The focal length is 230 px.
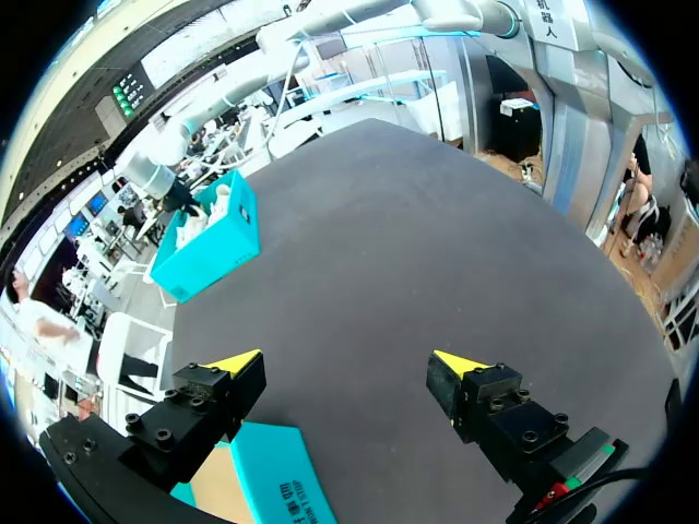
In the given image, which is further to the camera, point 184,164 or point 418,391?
point 184,164

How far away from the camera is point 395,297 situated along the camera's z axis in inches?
14.22

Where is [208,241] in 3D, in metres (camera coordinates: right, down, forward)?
(-0.322, -0.059, 0.463)

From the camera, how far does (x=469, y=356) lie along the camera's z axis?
10.49 inches

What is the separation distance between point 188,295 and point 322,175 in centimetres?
55.3

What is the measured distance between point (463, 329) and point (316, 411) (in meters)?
0.242

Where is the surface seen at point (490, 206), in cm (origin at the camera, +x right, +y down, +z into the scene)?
(30.3, -12.8, 40.9)

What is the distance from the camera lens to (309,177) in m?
0.728

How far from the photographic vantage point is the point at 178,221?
67.9 cm

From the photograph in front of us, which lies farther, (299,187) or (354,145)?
(354,145)

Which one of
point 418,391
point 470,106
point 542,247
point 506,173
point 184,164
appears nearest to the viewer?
point 418,391

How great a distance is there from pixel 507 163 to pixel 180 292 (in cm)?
247.7

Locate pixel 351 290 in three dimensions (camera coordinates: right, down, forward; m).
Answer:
(0.006, 0.041, 0.398)

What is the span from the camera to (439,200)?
0.467 meters

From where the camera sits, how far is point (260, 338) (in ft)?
1.285

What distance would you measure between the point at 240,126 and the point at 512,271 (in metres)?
5.402

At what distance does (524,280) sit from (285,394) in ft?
1.393

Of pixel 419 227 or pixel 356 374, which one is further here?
pixel 419 227

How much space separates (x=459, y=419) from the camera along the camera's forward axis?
68mm

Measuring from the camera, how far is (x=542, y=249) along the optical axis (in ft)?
1.020

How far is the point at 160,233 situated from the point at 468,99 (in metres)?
3.396

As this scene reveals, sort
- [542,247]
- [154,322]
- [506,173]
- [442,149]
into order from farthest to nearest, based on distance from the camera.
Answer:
[154,322] > [506,173] > [442,149] > [542,247]

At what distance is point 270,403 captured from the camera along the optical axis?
12.10 inches
